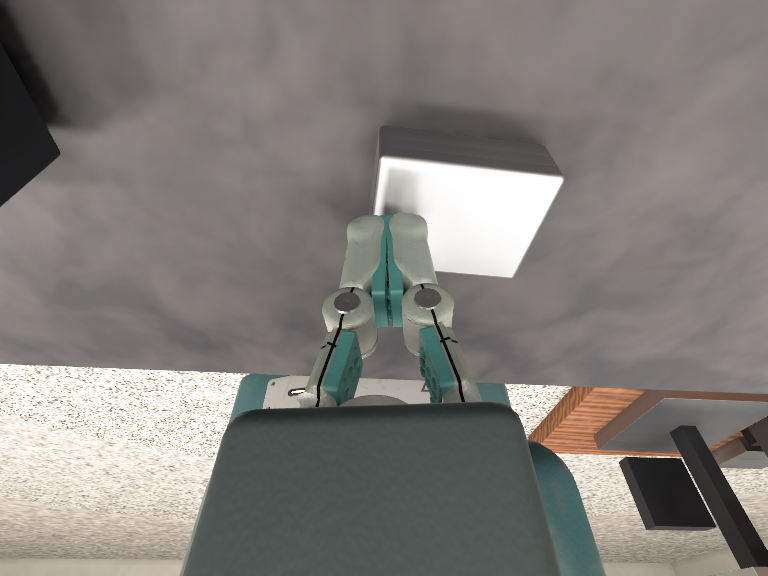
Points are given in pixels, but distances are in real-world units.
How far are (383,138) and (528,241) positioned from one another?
6.5 cm

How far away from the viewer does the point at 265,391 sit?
40.0cm

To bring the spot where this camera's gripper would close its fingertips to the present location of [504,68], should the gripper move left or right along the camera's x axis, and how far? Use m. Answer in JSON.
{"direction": "right", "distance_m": 0.037}

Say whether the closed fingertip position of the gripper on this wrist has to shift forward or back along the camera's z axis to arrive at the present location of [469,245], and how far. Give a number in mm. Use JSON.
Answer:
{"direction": "forward", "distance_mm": 26}

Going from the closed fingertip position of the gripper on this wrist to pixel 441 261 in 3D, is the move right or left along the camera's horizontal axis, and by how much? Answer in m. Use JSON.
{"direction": "right", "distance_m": 0.021}

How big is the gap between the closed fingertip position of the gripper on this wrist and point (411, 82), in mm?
58

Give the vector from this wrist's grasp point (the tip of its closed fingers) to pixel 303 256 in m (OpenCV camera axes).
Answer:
(-0.039, -0.004, 0.062)

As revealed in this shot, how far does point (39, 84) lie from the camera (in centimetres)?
12.6

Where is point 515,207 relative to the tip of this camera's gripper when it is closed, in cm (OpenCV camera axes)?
(4.4, -1.7, 1.4)

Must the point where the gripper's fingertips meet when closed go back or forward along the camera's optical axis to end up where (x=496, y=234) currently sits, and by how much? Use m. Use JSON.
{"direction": "forward", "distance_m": 0.022}

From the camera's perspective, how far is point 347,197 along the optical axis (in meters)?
0.158

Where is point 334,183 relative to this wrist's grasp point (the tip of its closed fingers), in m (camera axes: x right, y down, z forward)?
(-0.021, -0.031, 0.034)

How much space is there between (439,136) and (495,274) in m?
0.059

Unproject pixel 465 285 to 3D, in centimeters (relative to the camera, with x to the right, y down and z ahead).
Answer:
(4.2, -0.1, 19.6)

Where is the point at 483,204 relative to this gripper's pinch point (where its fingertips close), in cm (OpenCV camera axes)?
(3.3, -1.8, 1.3)

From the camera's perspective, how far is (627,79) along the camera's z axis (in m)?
0.126

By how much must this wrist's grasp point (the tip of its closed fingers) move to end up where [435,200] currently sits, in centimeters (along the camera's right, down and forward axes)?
(1.6, -1.9, 1.1)

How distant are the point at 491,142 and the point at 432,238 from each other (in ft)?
0.129

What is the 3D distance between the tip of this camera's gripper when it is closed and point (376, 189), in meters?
0.024

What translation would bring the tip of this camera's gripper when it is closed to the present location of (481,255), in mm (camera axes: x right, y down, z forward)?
(36, -2, 30)
